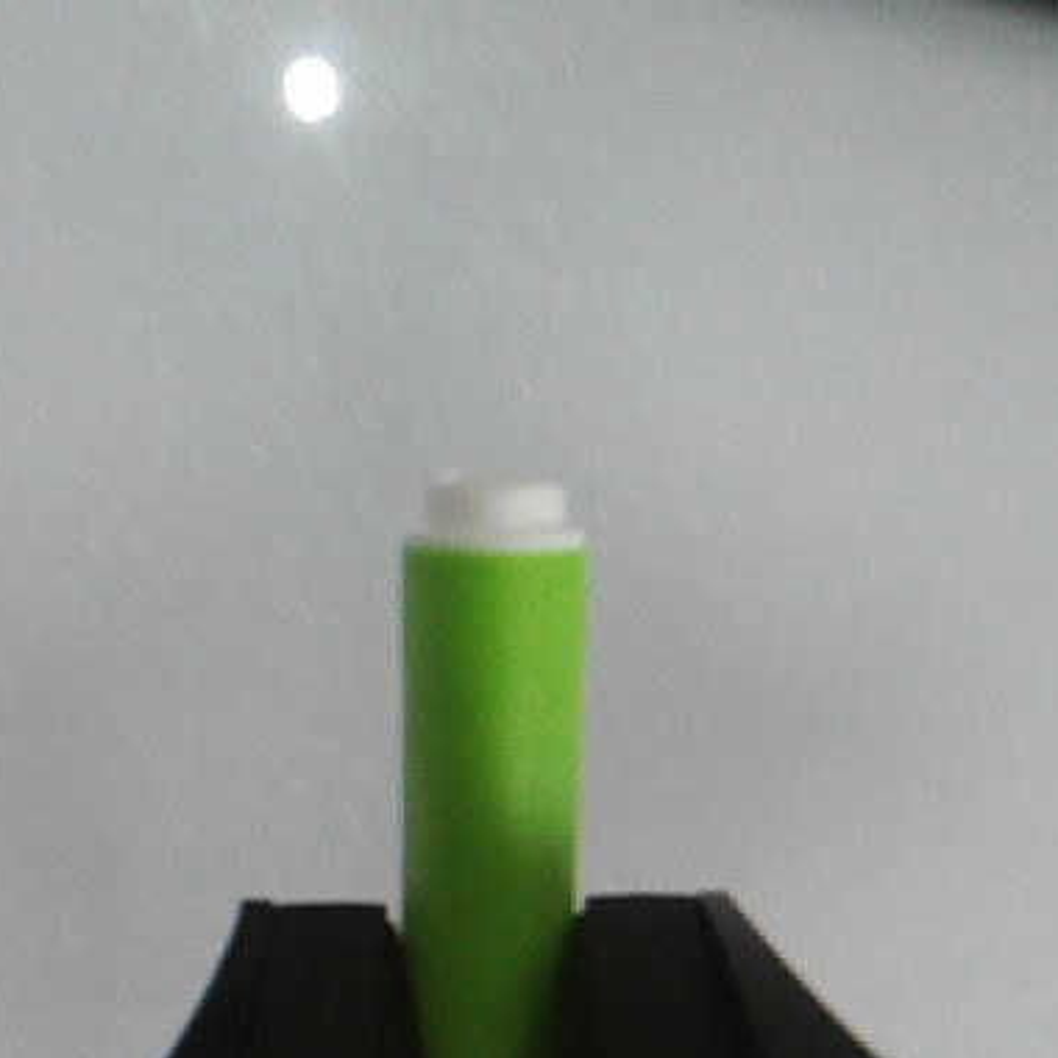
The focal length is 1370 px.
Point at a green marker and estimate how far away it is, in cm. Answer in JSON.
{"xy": [494, 572], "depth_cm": 9.6}
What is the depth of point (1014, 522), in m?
0.206
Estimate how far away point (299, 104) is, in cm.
21.9
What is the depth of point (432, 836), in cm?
10.3
